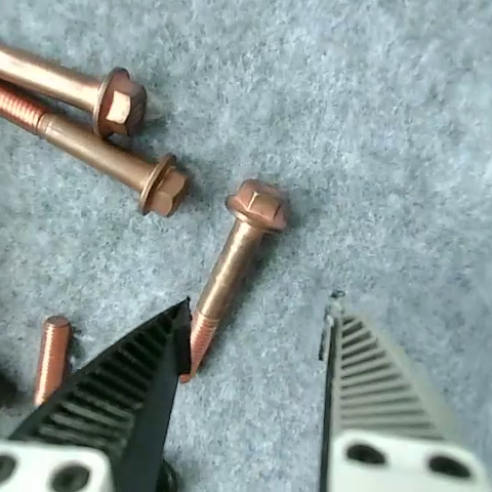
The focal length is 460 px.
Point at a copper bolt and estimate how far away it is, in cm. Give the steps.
Position in the image: (161, 185)
Edges: (6, 83), (181, 200)
Apparent size = √((181 − 6)² + (200 − 83)²) = 211 px
Real size ≈ 6.5 cm
Distance = focal length × real size ÷ apparent size = 460 × 6.5 ÷ 211 = 14.2 cm
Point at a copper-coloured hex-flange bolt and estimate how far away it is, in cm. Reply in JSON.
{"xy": [115, 101], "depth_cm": 13.1}
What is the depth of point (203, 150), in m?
0.15
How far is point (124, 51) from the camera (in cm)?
14.1
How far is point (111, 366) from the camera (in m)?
0.10
